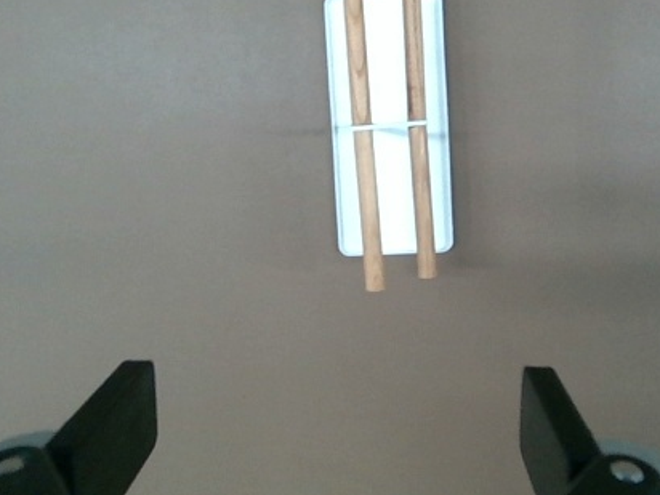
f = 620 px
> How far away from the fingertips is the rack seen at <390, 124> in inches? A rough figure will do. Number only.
13
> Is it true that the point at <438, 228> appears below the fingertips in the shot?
no
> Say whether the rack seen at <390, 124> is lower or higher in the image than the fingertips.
higher
